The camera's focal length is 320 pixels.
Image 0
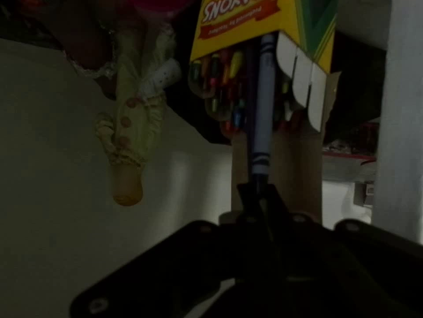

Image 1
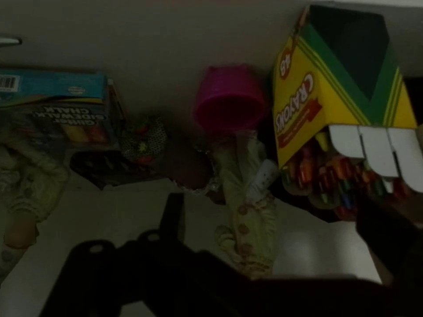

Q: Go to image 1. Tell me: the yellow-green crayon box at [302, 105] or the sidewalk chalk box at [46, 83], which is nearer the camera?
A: the yellow-green crayon box
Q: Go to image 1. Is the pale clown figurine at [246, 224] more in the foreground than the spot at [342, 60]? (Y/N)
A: N
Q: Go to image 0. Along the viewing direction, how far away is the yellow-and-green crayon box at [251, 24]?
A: 18.6 centimetres
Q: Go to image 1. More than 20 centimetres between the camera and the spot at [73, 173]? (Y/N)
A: Y
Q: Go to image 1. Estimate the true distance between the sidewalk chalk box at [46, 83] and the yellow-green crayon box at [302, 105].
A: 18.1 centimetres
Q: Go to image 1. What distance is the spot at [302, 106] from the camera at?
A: 19.5 centimetres
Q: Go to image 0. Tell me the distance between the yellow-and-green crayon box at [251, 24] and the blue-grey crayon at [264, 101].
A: 4.8 centimetres
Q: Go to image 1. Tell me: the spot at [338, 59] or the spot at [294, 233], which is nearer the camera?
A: the spot at [338, 59]
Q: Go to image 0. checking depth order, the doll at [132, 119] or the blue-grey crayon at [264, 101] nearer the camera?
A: the blue-grey crayon
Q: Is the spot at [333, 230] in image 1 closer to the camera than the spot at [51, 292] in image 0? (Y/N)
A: N
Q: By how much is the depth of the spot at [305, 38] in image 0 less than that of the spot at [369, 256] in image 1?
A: 36.9 centimetres
